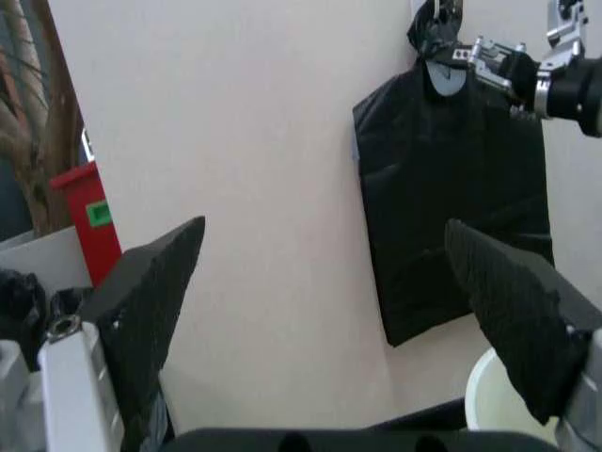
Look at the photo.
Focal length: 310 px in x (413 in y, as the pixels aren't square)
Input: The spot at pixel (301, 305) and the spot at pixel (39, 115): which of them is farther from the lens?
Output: spot at pixel (39, 115)
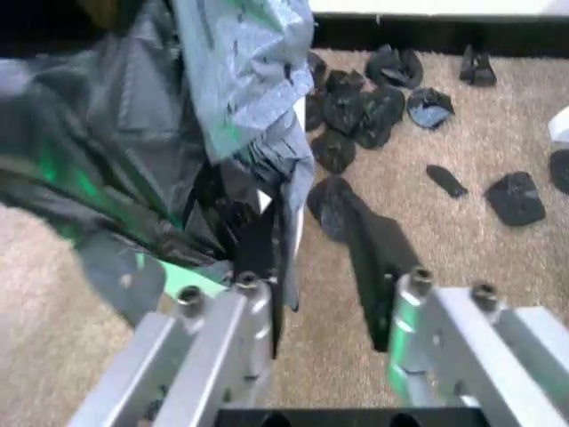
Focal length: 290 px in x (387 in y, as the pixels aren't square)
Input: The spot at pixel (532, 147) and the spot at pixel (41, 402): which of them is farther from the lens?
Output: spot at pixel (532, 147)
